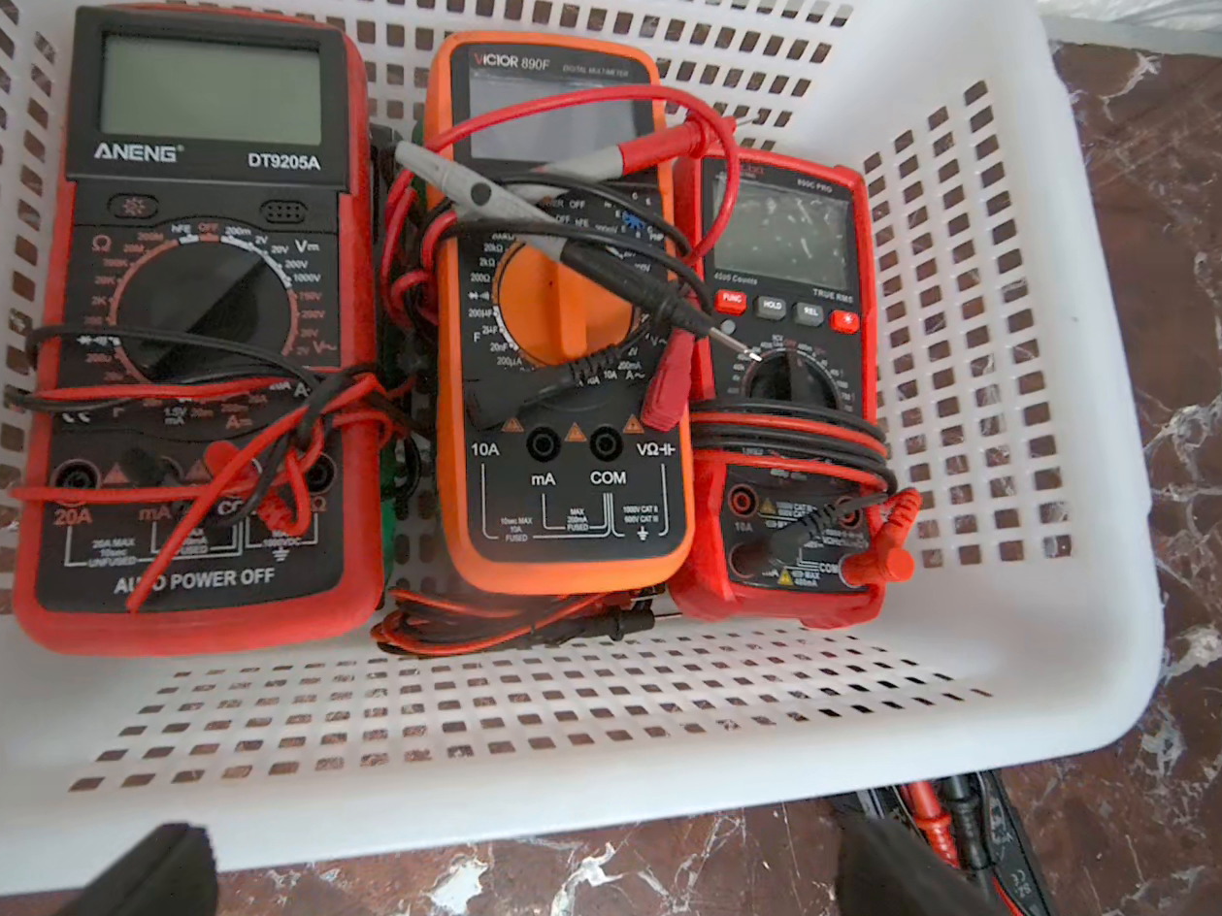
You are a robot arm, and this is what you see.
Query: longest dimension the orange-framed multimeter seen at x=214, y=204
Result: 18.0 cm.
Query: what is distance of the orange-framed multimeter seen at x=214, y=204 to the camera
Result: 18.7 cm.
